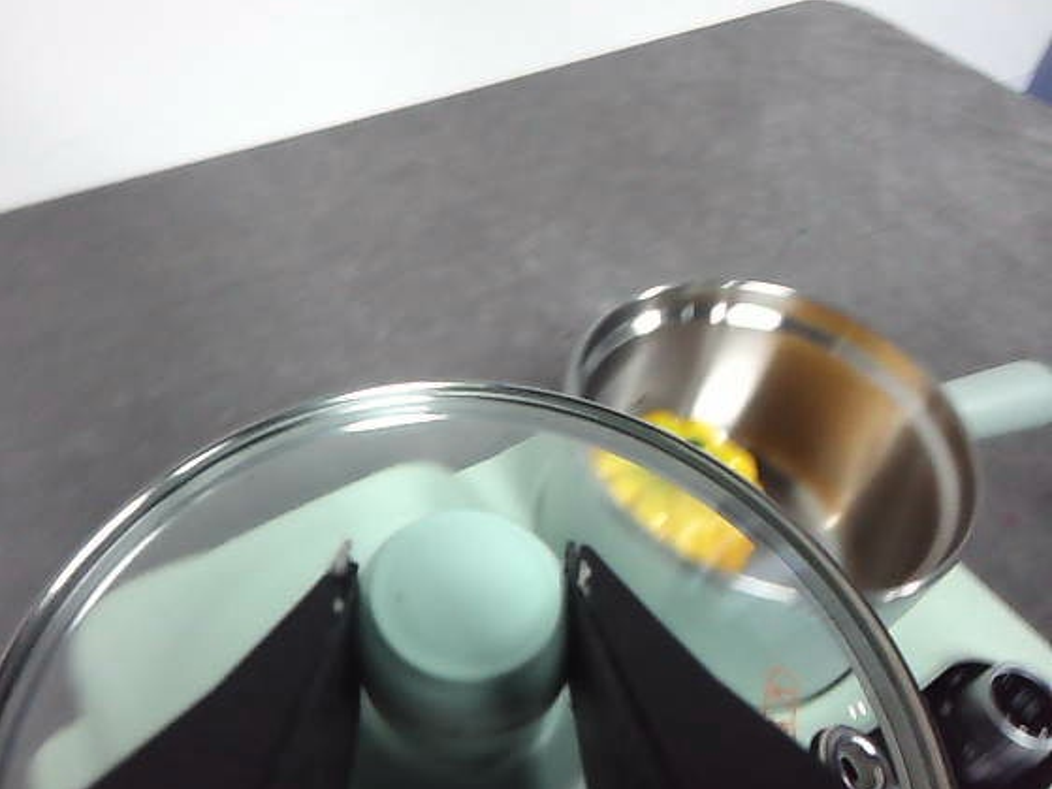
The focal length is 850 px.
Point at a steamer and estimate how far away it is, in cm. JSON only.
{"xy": [789, 424], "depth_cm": 40.9}
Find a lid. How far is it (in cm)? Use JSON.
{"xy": [430, 624], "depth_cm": 10.6}
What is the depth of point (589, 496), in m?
0.184
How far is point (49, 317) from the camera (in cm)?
53.4
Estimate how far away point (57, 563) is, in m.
0.420
